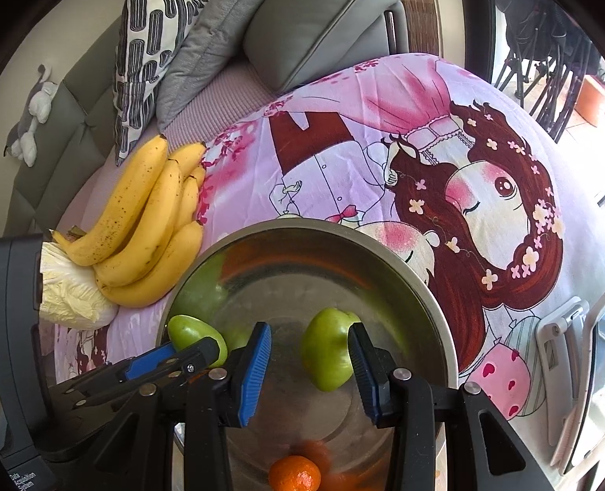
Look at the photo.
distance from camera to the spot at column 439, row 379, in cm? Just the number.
10.5
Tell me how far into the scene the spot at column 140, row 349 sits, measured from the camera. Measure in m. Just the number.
0.224
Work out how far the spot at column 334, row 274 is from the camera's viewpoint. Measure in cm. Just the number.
17.2
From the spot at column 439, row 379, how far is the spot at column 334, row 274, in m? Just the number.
0.102
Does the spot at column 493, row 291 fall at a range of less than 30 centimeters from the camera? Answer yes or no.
yes
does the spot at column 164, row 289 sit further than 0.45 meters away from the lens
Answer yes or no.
no
